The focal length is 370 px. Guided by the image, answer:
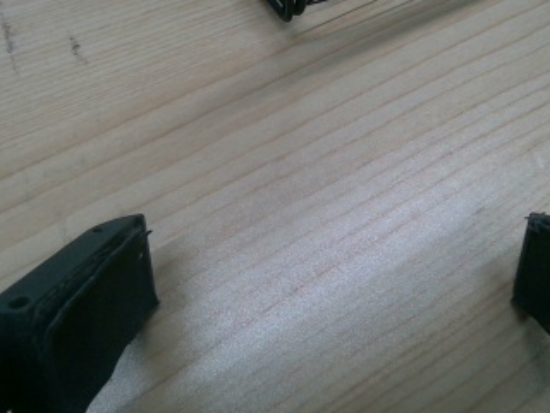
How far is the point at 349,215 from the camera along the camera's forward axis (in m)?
0.106

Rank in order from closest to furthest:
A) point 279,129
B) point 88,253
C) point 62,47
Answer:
point 88,253, point 279,129, point 62,47

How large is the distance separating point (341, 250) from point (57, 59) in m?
0.121

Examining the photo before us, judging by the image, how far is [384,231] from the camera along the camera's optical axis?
0.338 feet

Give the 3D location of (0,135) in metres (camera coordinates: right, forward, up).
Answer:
(-0.088, 0.124, 0.023)

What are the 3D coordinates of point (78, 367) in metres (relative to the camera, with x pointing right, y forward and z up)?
(-0.032, 0.063, -0.027)

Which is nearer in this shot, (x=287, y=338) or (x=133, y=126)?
(x=287, y=338)

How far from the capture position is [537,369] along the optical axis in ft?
0.283

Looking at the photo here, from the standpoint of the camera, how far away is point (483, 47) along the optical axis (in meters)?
0.128

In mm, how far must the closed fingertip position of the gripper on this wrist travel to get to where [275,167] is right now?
24

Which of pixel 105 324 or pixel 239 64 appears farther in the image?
pixel 239 64

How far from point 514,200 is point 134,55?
0.439 feet

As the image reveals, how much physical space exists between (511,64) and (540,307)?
0.089 meters

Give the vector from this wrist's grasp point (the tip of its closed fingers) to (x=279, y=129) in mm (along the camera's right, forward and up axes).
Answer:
(-14, 6, 32)

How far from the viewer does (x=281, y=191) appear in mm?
110

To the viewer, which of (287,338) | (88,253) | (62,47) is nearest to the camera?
(88,253)

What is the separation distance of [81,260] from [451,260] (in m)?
0.087

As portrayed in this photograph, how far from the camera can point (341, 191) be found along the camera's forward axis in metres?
0.109

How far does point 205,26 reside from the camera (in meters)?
0.140

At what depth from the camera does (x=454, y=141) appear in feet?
0.371

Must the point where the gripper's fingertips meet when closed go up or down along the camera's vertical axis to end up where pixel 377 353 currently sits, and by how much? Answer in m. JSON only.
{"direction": "down", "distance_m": 0.029}

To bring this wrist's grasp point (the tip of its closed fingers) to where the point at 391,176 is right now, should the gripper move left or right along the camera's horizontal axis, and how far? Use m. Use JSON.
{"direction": "right", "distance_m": 0.019}

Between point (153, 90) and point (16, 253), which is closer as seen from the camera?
point (16, 253)

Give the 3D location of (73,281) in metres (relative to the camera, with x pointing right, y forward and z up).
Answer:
(-0.033, 0.062, -0.012)

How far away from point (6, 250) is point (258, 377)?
79 mm

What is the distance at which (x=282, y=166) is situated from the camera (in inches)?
4.47

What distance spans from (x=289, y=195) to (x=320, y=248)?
18 mm
